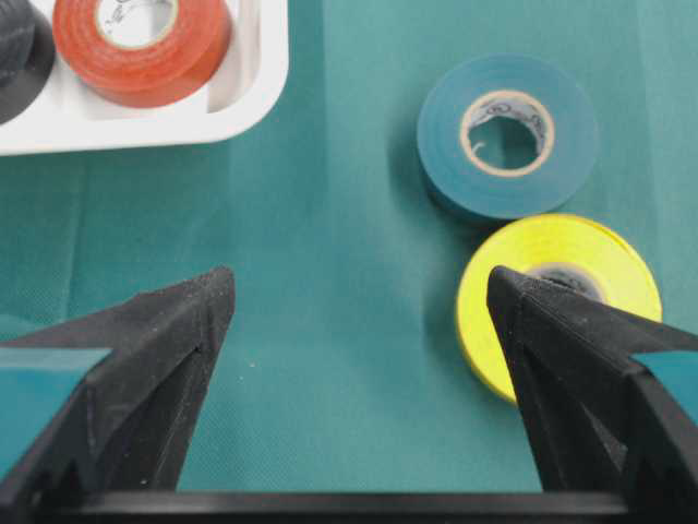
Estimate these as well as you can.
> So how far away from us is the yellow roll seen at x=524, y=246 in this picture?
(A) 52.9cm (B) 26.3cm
B
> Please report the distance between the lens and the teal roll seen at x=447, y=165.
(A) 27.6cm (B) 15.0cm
A
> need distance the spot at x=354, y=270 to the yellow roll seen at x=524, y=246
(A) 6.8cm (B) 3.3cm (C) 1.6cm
A
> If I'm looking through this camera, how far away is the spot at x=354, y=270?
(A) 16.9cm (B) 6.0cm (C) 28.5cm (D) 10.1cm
C
